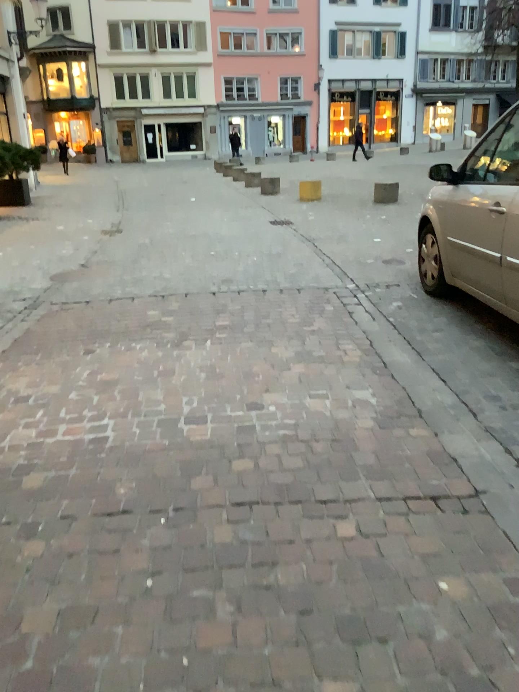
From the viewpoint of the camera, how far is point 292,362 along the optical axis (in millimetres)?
3615

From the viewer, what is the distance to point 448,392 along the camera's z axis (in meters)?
3.12

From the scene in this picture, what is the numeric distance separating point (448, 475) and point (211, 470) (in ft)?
3.19

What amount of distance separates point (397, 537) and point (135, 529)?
3.00ft

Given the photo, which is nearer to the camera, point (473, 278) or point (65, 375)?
point (65, 375)

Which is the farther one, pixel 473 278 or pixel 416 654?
pixel 473 278

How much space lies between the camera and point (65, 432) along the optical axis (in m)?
2.82

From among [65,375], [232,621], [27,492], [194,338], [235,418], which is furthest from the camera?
[194,338]

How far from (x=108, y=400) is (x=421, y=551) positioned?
1909 millimetres

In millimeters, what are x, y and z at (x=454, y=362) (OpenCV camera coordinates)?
(1197, 146, 3520)

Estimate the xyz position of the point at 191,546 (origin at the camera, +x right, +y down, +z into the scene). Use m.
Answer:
(-0.22, 0.70, 1.95)

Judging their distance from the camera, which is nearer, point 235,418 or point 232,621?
point 232,621

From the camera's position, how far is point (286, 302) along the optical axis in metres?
4.88

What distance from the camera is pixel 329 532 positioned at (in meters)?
2.00

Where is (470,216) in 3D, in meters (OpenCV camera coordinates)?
(1.37, -0.79, 3.73)

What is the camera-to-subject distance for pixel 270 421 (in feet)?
9.28

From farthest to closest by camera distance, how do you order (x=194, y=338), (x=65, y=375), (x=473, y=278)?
(x=194, y=338), (x=473, y=278), (x=65, y=375)

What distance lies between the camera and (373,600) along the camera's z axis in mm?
1686

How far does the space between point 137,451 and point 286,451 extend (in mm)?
667

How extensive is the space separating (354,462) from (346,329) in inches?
73.1

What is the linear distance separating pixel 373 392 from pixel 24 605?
2011 mm

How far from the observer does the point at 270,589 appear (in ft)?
5.72

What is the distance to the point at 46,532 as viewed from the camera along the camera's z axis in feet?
6.77
